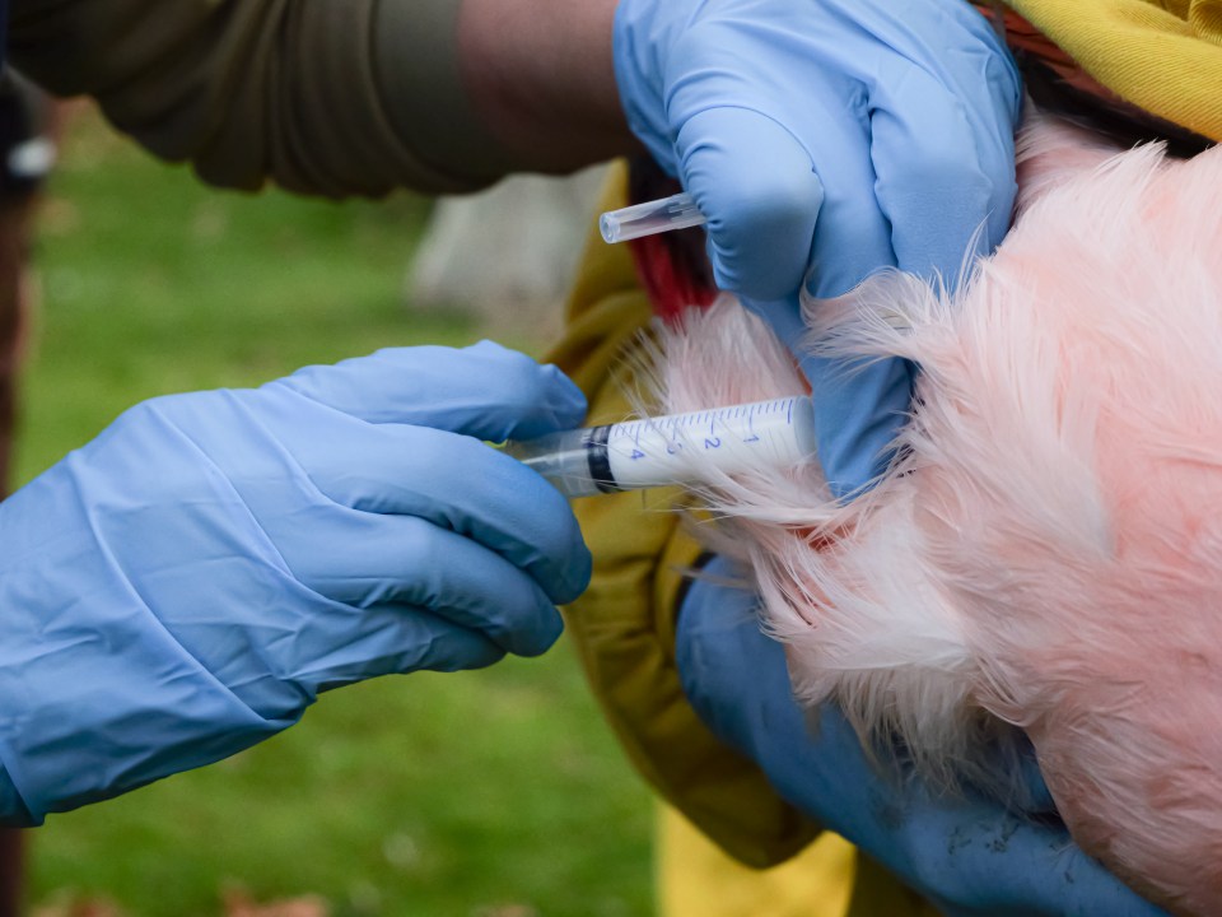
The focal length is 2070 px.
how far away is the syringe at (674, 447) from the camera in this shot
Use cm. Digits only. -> 46.2
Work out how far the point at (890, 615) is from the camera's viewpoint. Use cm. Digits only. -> 42.1
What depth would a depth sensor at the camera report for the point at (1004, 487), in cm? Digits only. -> 40.4
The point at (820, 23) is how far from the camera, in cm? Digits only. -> 45.6
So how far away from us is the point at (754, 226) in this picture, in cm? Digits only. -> 41.8
